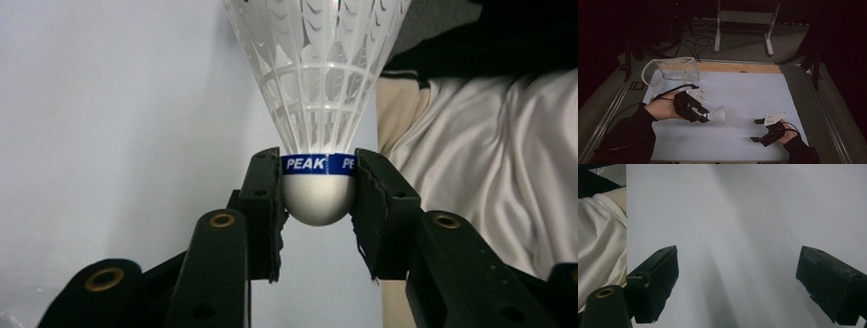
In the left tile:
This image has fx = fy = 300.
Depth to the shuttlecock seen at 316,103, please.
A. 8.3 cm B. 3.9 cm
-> A.
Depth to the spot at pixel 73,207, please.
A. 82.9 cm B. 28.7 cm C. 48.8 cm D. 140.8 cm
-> B.
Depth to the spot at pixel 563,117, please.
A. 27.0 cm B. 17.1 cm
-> A.
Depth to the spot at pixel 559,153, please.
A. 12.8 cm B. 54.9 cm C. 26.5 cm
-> C.
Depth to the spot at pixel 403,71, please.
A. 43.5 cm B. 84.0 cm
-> A.
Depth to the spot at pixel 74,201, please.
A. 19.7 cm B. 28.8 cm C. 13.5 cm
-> B.
